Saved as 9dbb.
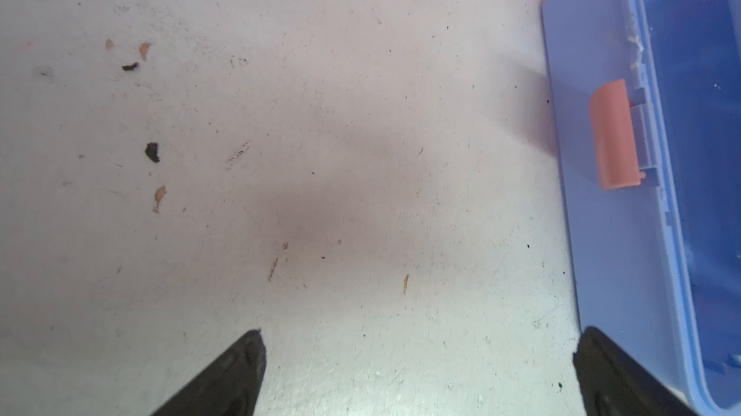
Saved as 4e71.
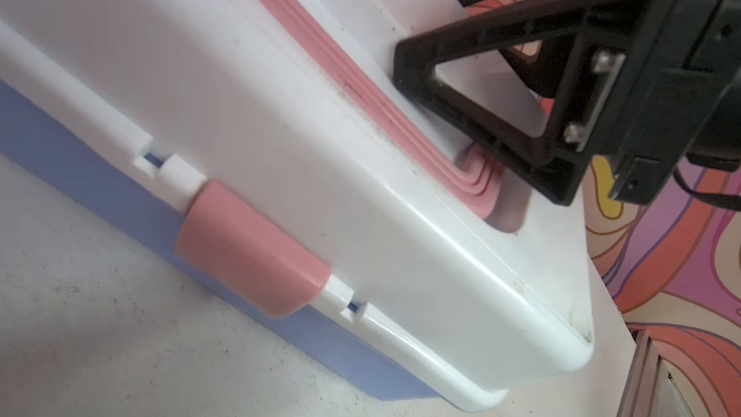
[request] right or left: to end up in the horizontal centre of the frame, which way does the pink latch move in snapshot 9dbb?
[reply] left
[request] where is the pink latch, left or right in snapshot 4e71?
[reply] left
